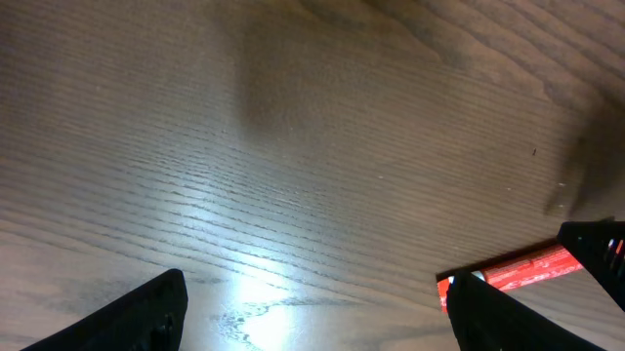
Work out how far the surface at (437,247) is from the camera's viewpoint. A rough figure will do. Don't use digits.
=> Twenty-four centimetres
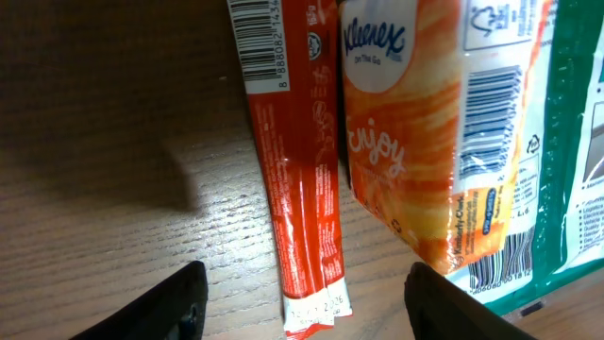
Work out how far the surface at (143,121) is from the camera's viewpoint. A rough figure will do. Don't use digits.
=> Ten centimetres
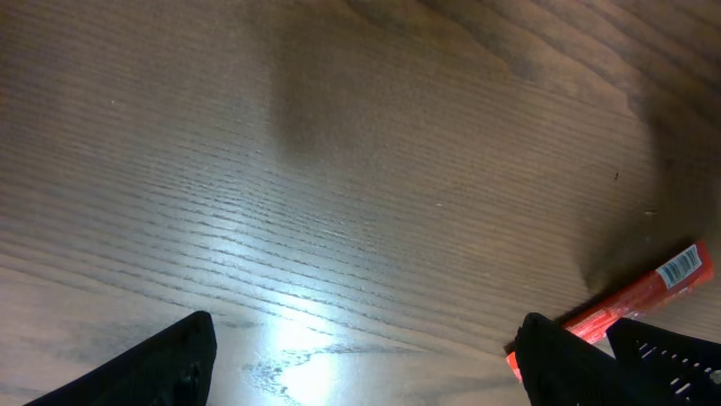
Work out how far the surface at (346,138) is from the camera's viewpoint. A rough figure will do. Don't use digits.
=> Twenty centimetres
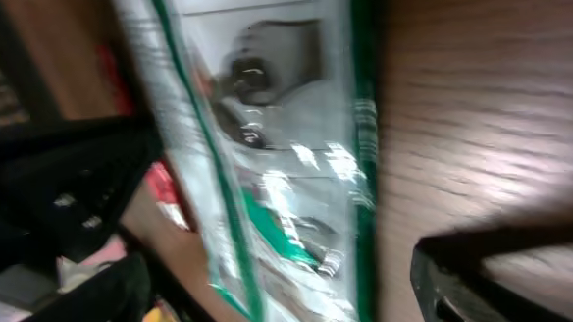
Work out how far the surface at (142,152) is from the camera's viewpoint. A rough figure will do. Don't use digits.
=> Eighteen centimetres
